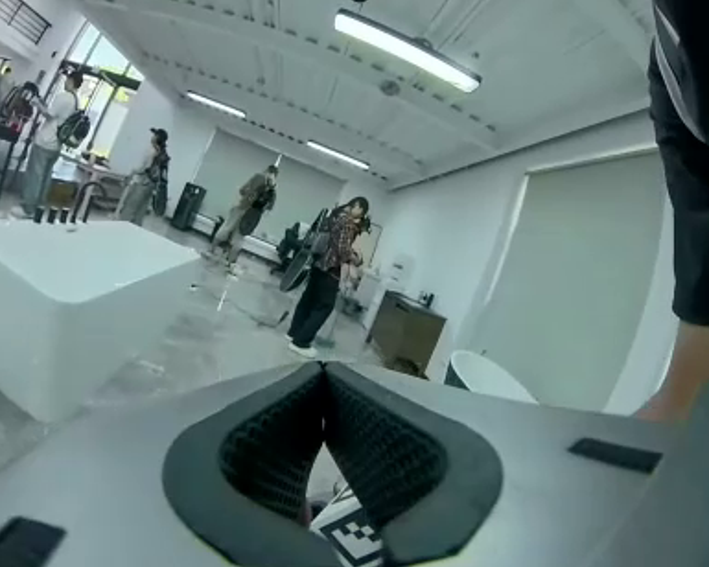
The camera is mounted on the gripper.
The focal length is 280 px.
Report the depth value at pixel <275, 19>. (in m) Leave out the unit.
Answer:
1.89
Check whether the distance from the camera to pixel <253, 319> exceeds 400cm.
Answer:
no
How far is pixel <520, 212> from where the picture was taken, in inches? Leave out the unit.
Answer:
106
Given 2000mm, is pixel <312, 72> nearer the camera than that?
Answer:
no
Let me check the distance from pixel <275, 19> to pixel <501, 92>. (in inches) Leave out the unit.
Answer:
91
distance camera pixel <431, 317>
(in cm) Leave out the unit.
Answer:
315
